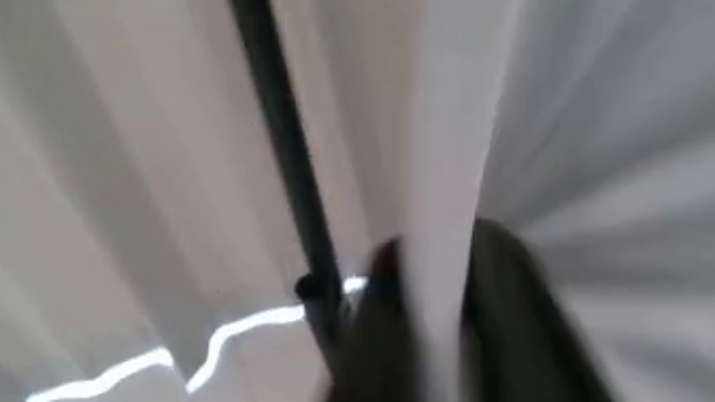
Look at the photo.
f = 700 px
For this photo, is the point at [73, 366] or the point at [162, 75] closer to the camera? Return JSON. Answer: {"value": "point at [162, 75]"}
For this photo, is the point at [120, 218] or the point at [52, 26] closer to the camera? Return JSON. Answer: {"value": "point at [52, 26]"}
For this photo, is the point at [88, 369] or the point at [86, 88] closer to the camera? Return JSON. Answer: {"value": "point at [86, 88]"}
Length of the straight line joining the point at [7, 322] and the point at [162, 75]? [inches] Roughly is fine. Return JSON. Answer: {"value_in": 21}
